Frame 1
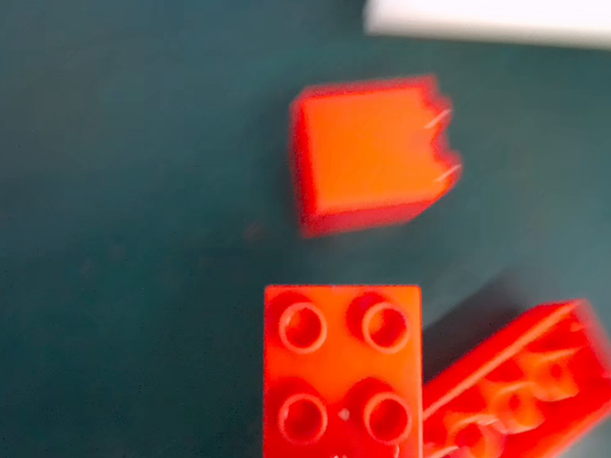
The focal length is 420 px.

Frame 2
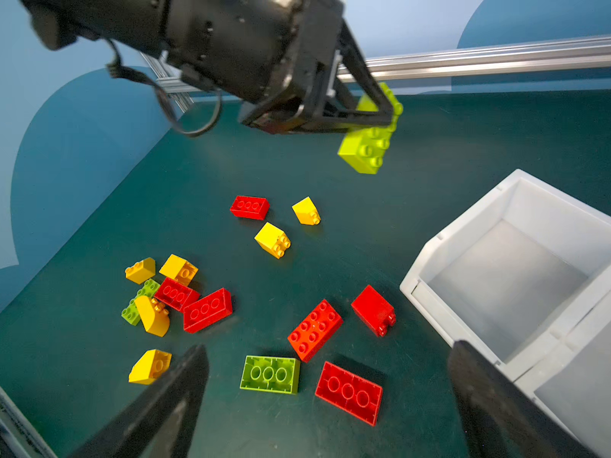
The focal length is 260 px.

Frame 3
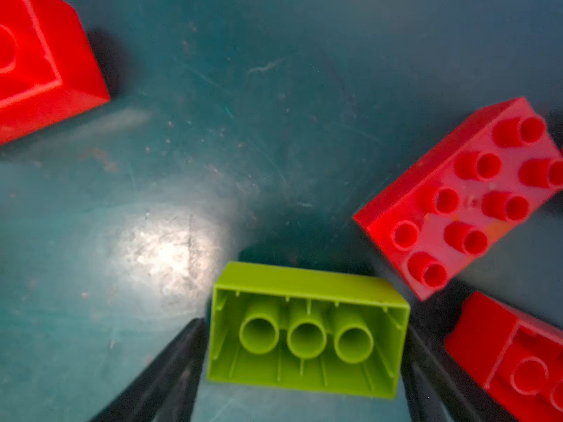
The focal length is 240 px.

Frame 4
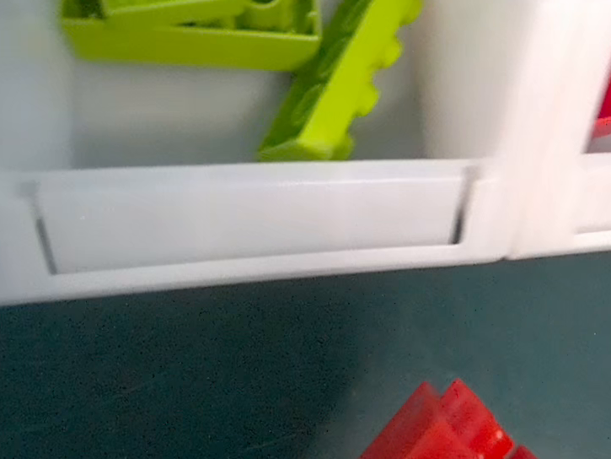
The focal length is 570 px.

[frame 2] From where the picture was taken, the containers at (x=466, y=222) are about 26 cm away.
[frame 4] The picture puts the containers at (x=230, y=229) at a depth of 13 cm.
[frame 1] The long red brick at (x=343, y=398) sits 8 cm from the camera.
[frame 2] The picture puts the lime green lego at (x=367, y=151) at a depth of 19 cm.
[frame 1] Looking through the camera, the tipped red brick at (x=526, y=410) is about 12 cm away.
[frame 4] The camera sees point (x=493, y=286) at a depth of 17 cm.
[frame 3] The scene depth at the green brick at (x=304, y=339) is 8 cm.
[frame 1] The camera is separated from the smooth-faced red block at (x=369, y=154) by 12 cm.
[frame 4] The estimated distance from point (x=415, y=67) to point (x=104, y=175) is 10 cm.
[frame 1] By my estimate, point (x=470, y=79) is 16 cm from the camera.
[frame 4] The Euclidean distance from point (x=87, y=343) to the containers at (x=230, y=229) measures 5 cm.
